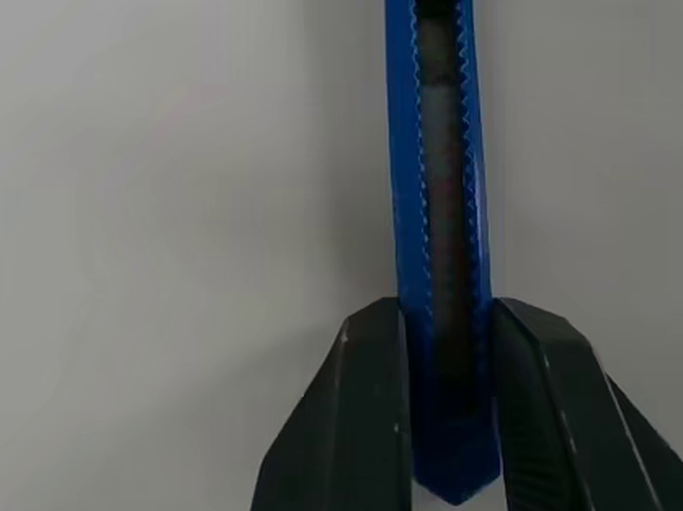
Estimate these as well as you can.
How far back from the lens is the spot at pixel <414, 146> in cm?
9.8cm
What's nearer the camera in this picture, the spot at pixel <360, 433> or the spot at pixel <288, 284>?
The spot at pixel <360, 433>
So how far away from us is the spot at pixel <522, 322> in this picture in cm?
8.2cm
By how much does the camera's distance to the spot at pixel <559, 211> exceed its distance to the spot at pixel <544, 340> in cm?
2.4cm
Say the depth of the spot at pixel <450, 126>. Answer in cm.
10.0cm
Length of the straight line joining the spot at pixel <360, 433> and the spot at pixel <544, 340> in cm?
2.6cm
